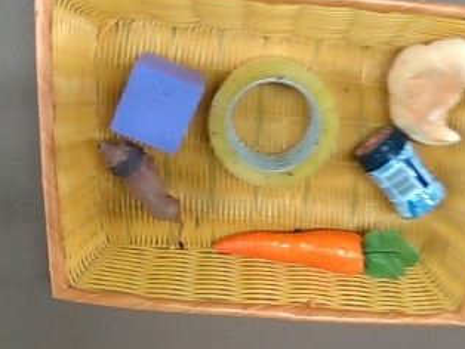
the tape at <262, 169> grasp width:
11.1 centimetres.
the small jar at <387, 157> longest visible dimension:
8.6 centimetres.
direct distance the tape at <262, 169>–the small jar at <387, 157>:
11.1 centimetres.
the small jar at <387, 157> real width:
4.4 centimetres.
